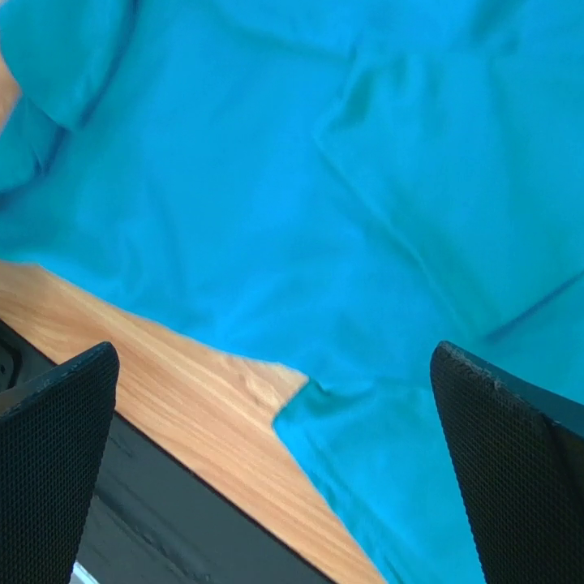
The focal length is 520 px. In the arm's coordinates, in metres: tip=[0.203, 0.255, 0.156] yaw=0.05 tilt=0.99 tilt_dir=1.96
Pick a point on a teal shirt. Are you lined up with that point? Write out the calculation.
Teal shirt: pixel (345, 181)
Where the gripper would land, going straight down: (402, 328)
Error right in the image ≈ -0.030 m
Error up in the image ≈ 0.081 m
Image right, in the arm's axes = (cos(yaw), sin(yaw)) = (cos(0.05), sin(0.05)) = (0.999, 0.050)
Image up, in the arm's axes = (-sin(yaw), cos(yaw)) = (-0.050, 0.999)
Move = error right × image right + error up × image up = -0.030 × (0.999, 0.050) + 0.081 × (-0.050, 0.999) = (-0.034, 0.079) m
New position = tip + move = (0.203, 0.255) + (-0.034, 0.079) = (0.169, 0.334) m
Length of the move = √((-0.034)² + 0.079²) = 0.086 m
Lined up (within 0.02 m)? 0.086 ≥ 0.02, so no
